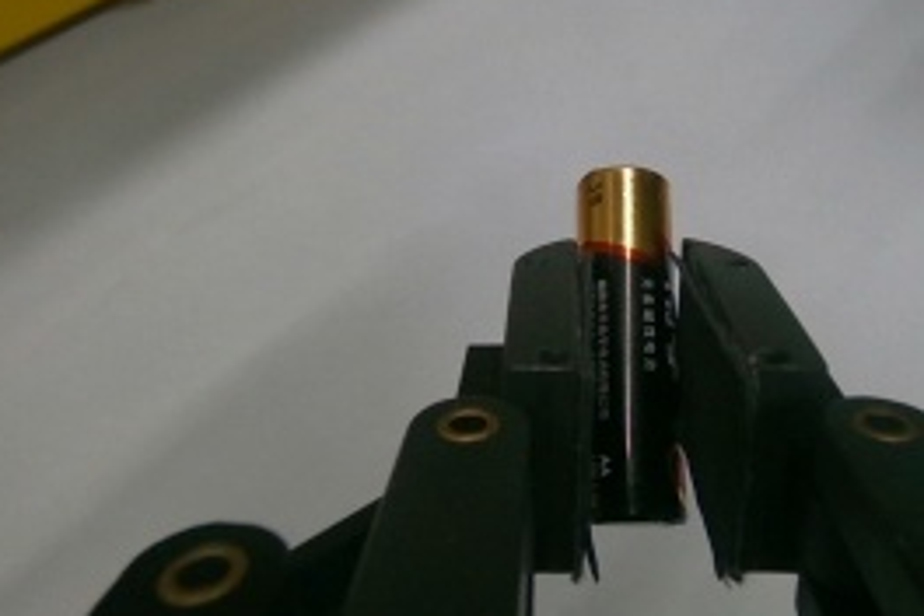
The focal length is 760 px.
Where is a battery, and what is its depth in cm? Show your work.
Pixel: (624, 225)
Edge pixels: (621, 169), (638, 519)
Apparent span = √((638 − 621)² + (519 − 169)²) = 350 px
Actual span ≈ 4.4 cm
Distance from the camera = focal length × actual span ÷ apparent span = 760 × 4.4 ÷ 350 = 9.6 cm
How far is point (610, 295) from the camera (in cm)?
9.5
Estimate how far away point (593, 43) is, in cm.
21.4
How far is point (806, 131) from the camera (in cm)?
20.4
